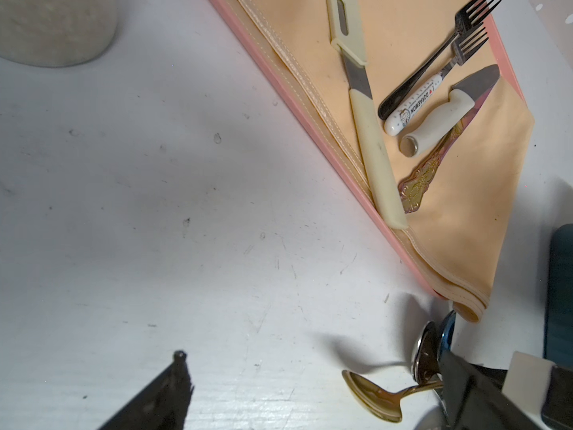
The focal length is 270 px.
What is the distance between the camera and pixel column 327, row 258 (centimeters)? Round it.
The depth is 19 centimeters.
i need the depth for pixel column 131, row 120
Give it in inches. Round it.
Estimated at 6 inches.
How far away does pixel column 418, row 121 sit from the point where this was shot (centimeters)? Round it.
22 centimeters.
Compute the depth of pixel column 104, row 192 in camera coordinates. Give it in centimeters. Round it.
The depth is 14 centimeters.
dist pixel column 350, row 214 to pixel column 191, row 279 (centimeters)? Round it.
Looks like 12 centimeters.
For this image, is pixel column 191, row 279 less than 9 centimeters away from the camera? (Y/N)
N
